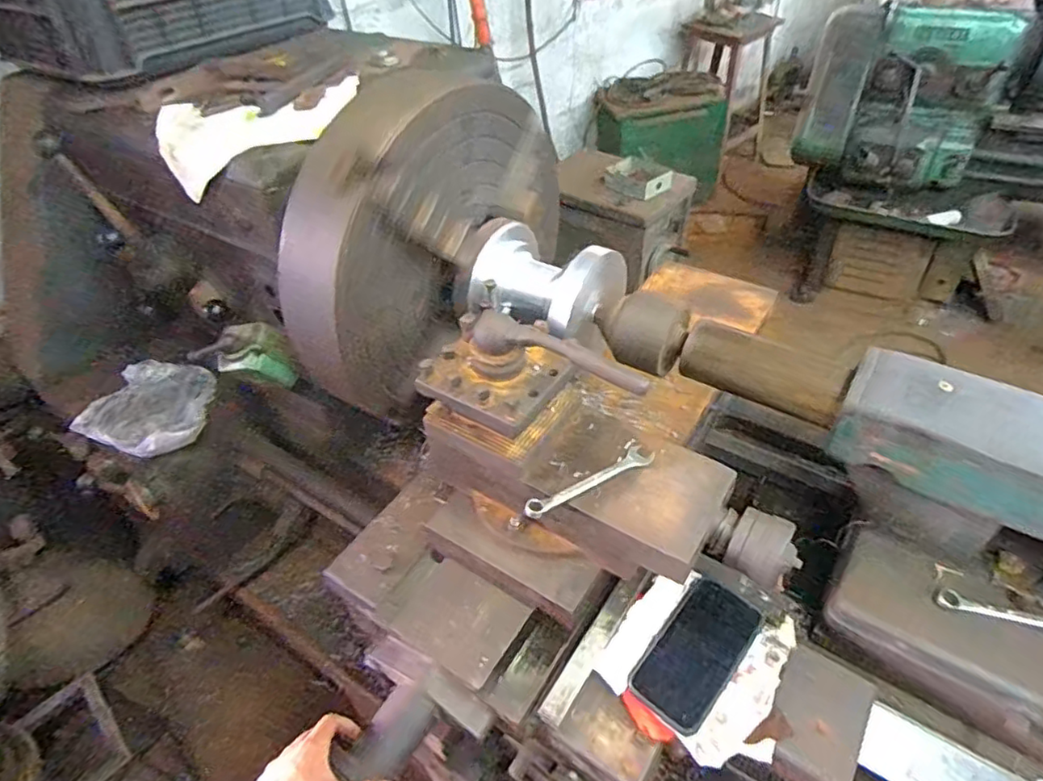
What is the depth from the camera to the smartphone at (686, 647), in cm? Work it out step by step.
Opposite edges: (733, 592), (655, 714)
Physical size across the view ≈ 15.5 cm
Size in pixels = √((733 - 655)² + (714 - 592)²) = 145 px
Focal length ≈ 620 px
Depth = focal length × physical size / size in pixels = 620 × 15.5 / 145 = 66.3 cm
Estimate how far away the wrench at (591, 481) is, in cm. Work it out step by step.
Opposite edges: (524, 516), (652, 454)
Physical size across the view ≈ 15.4 cm
Size in pixels = √((652 - 524)² + (516 - 454)²) = 142 px
Depth = focal length × physical size / size in pixels = 620 × 15.4 / 142 = 67.2 cm
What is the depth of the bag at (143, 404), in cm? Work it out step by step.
Opposite edges: (71, 422), (207, 421)
Physical size across the view ≈ 24.9 cm
Size in pixels = √((207 - 71)² + (422 - 421)²) = 136 px
Depth = focal length × physical size / size in pixels = 620 × 24.9 / 136 = 113.5 cm
